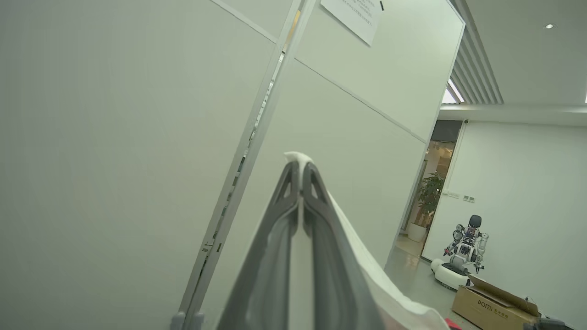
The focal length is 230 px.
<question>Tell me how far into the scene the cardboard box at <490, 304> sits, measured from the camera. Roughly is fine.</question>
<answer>82 inches</answer>
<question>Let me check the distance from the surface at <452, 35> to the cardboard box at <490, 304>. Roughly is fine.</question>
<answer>99 inches</answer>
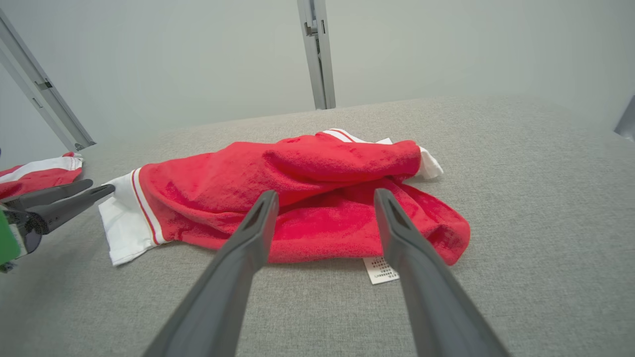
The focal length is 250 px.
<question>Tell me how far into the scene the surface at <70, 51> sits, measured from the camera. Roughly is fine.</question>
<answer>31 inches</answer>
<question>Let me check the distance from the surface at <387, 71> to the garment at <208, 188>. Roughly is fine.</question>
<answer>28 inches</answer>
